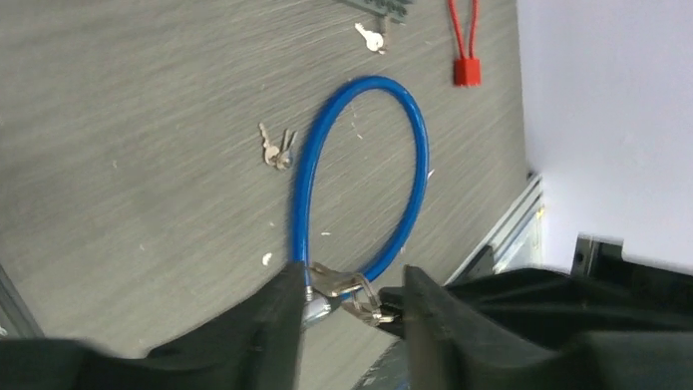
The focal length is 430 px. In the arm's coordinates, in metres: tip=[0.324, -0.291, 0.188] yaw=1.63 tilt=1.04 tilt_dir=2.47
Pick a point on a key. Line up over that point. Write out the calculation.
Key: at (373, 36)
Where the gripper would land: (138, 214)
Offset right in the picture ≈ 0.213 m
Offset up in the picture ≈ 0.139 m
Picture right, in the arm's axes = (cos(yaw), sin(yaw)) = (cos(1.63), sin(1.63)) = (-0.059, 0.998)
Picture up, in the arm's axes = (-sin(yaw), cos(yaw)) = (-0.998, -0.059)
Move = offset right × picture right + offset up × picture up = 0.213 × (-0.059, 0.998) + 0.139 × (-0.998, -0.059) = (-0.151, 0.204) m
Target = tip + move = (0.324, -0.291) + (-0.151, 0.204) = (0.173, -0.087) m
Distance to move = √((-0.151)² + 0.204²) = 0.254 m
Lined up already (within 0.02 m)? 0.254 ≥ 0.02, so no
